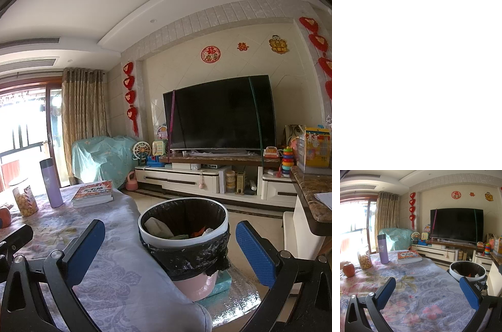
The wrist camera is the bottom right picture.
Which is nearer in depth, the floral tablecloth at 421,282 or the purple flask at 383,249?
the floral tablecloth

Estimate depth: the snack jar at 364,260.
0.396 meters

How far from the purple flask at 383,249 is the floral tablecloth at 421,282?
0.340 meters

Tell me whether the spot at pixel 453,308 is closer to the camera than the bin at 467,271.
yep

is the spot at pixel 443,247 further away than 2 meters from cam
nope

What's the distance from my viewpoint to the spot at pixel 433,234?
1.804 meters

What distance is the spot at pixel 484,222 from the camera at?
1.154 meters

